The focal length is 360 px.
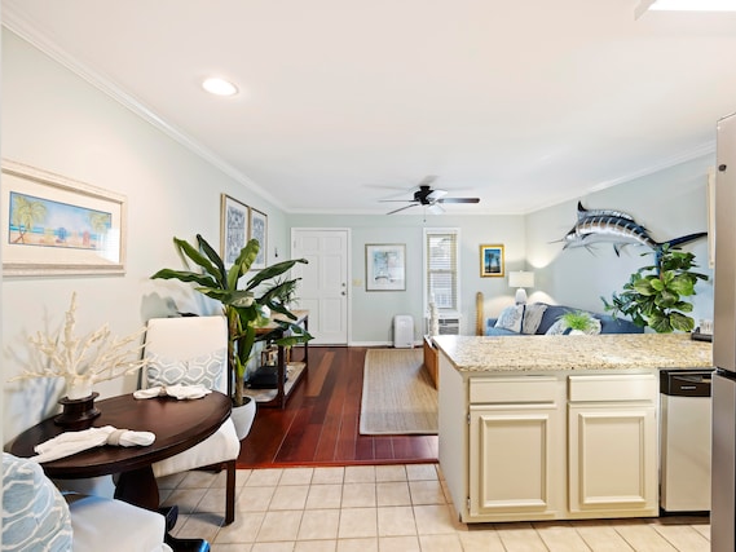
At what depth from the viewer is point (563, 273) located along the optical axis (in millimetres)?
5035

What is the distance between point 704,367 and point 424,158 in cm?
241

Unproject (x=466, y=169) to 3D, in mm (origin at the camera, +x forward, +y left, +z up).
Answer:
(3607, -994, 1066)

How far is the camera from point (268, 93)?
2.06 metres

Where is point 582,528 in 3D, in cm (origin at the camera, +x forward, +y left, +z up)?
(183, -111, -131)

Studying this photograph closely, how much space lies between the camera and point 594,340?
2294mm

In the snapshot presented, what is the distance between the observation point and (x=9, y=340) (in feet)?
4.88

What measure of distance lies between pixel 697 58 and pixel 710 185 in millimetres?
1560

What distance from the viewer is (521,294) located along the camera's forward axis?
557 cm

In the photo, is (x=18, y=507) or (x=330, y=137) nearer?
(x=18, y=507)

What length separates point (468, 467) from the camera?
71.6 inches

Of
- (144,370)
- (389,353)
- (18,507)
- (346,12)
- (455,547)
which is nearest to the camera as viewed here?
(18,507)

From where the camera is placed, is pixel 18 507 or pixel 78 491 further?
pixel 78 491

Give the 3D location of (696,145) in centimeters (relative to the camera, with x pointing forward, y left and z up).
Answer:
(275, -260, 103)

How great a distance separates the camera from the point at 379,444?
278 cm

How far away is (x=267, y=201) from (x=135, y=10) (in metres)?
3.60

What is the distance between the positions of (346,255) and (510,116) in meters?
4.16

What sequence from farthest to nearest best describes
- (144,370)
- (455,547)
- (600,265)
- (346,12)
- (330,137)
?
1. (600,265)
2. (330,137)
3. (144,370)
4. (455,547)
5. (346,12)

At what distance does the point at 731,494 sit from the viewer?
68 cm

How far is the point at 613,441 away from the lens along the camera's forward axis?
1796mm

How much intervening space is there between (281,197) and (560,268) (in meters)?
4.09

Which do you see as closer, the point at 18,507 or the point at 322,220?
the point at 18,507

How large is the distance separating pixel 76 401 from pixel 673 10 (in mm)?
2835
